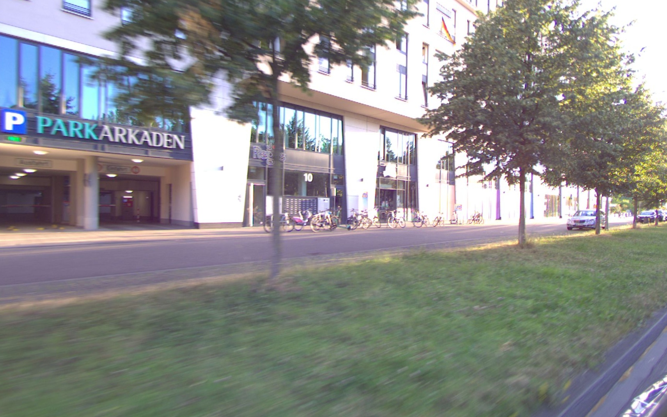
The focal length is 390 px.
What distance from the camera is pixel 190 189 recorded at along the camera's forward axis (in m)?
20.1

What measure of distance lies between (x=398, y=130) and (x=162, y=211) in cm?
1954

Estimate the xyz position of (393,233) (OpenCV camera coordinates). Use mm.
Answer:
(2869, 1155, 18509)

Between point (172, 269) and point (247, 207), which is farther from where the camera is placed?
point (247, 207)

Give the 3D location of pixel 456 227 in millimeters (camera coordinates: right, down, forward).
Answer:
(7820, 1153, 24535)

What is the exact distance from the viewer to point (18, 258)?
30.2 ft

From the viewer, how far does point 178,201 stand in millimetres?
21197

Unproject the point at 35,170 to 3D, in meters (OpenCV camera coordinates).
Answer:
(-15.74, -1.94, 20.52)

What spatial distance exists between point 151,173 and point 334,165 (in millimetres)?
10774

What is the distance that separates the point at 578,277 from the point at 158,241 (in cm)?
1204

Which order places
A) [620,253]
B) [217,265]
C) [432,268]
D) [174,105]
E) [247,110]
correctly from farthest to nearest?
[620,253]
[217,265]
[432,268]
[247,110]
[174,105]

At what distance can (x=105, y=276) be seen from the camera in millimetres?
7271

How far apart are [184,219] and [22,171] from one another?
382 inches

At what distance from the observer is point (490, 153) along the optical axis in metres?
11.6

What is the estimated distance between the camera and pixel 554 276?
23.7ft

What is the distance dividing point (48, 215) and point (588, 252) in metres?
30.6

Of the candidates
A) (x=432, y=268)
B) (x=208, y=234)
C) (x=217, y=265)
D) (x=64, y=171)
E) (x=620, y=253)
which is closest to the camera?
(x=432, y=268)

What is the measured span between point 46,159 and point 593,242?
24.4 meters

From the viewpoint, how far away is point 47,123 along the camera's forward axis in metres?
14.6

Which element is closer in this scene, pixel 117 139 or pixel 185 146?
pixel 117 139

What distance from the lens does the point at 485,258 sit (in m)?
9.71

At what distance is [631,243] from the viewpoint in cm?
1514
